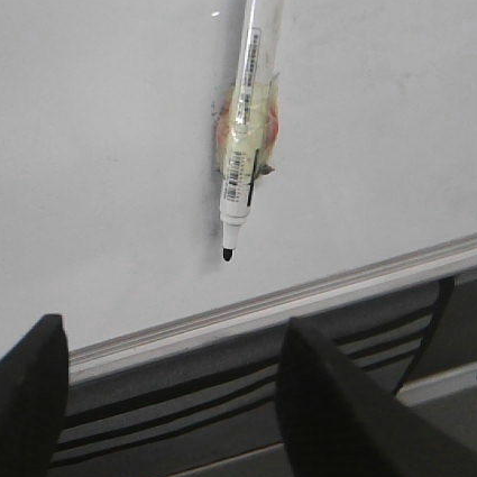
**Looking at the image, is the whiteboard at (x=16, y=102) situated on the gripper's left or right?**
left

**Aligning with the marker at (x=248, y=147). Lateral correction? Vertical correction? Give it in mm. No need to be exact. Digits only. Count left and up as positive.**
-34, +7

**Using the camera on the wrist, should the hand be nudged up or down to point right at the whiteboard at (x=16, y=102)?**
up

**How deep is the whiteboard at (x=16, y=102) relative to the fingertips, in the gripper's pointing direction? Give it in mm. No need to be exact. Digits only.**
150

